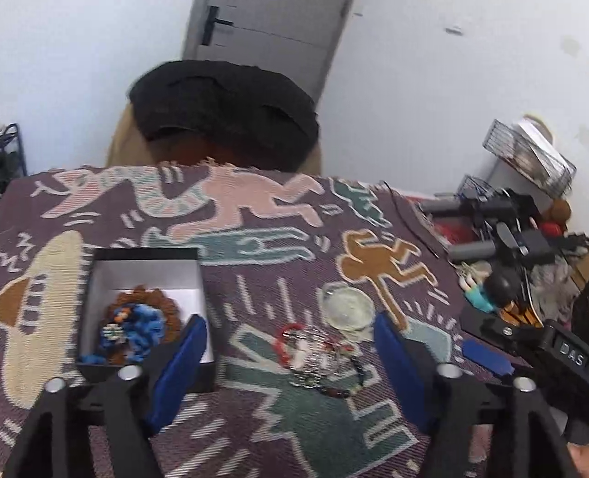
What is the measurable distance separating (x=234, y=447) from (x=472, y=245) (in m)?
0.483

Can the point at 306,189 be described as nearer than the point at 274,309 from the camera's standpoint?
No

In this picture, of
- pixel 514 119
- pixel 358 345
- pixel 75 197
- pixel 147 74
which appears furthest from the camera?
pixel 514 119

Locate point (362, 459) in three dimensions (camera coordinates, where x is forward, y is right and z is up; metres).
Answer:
(0.187, 0.060, -0.192)

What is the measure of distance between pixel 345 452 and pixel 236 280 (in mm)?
213

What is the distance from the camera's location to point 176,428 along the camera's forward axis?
172mm

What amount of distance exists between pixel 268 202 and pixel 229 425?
1.108 feet

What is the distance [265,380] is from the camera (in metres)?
0.230

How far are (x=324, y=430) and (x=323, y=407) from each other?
23mm

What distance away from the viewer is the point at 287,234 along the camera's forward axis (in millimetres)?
404

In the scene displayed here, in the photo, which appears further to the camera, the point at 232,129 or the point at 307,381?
the point at 232,129

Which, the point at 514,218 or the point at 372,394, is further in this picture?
the point at 514,218

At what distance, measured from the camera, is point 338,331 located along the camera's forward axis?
0.295m

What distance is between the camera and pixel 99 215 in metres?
0.320

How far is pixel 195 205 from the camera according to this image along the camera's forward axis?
39.6 cm

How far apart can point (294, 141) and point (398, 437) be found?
0.614 meters

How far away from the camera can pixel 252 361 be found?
0.241 m

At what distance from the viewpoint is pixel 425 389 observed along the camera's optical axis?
0.232 feet

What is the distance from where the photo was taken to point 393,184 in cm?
119.5

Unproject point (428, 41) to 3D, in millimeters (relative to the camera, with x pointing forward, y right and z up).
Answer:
(893, 573, 841)

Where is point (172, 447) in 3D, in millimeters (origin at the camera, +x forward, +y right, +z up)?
(158, -93, -160)

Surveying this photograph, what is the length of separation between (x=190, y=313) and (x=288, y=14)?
1.672 metres

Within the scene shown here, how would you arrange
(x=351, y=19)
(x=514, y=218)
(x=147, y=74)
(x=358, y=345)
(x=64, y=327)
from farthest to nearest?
1. (x=351, y=19)
2. (x=147, y=74)
3. (x=514, y=218)
4. (x=358, y=345)
5. (x=64, y=327)
